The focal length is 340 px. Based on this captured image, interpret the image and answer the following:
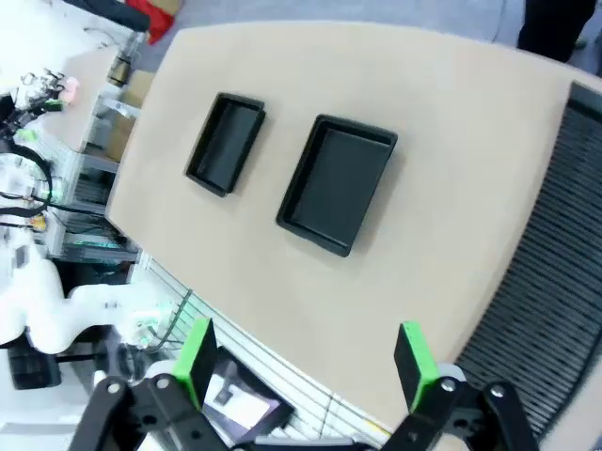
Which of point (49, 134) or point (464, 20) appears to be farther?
point (49, 134)

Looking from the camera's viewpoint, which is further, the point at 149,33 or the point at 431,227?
the point at 149,33

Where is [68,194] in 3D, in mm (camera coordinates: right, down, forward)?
(-1252, -212, 1499)

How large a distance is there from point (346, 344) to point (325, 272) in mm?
114

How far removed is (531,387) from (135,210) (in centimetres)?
89.4

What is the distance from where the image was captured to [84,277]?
7.226 feet

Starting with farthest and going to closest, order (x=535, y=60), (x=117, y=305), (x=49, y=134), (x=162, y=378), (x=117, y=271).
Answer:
(x=117, y=271) > (x=49, y=134) > (x=117, y=305) > (x=535, y=60) > (x=162, y=378)

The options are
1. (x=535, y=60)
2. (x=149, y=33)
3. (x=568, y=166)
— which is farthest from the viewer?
(x=149, y=33)

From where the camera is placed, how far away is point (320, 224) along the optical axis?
52.2cm

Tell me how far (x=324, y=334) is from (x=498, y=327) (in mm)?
256

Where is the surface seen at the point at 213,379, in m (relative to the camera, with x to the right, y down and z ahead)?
(-0.197, 0.329, 0.697)

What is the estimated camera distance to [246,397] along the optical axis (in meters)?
0.670

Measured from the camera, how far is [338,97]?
53.1cm

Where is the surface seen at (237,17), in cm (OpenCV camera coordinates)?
(-44.8, -153.5, 200.4)

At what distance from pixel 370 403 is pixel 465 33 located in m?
1.561

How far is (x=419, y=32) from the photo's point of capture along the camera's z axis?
1.522 feet

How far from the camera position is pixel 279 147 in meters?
0.580

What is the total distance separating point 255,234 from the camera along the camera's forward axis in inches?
23.07

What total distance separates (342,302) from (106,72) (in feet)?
5.547

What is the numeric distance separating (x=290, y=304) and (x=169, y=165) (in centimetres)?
44.6

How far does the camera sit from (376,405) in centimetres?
44.4

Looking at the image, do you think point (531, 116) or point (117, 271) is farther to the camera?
point (117, 271)

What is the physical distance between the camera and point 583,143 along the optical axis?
0.314 m
